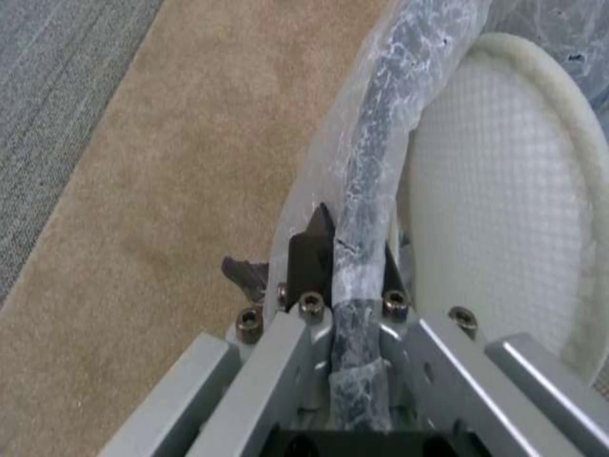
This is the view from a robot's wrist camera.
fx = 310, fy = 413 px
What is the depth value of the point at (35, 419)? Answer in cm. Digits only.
34.6

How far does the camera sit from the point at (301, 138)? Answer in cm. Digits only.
52.2

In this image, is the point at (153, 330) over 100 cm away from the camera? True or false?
False.

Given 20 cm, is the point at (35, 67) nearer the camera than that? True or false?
False.

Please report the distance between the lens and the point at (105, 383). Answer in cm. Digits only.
36.6

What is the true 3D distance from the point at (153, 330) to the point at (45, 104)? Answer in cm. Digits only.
36.2

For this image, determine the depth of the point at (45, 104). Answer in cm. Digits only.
50.3

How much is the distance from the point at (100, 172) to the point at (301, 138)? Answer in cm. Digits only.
31.3

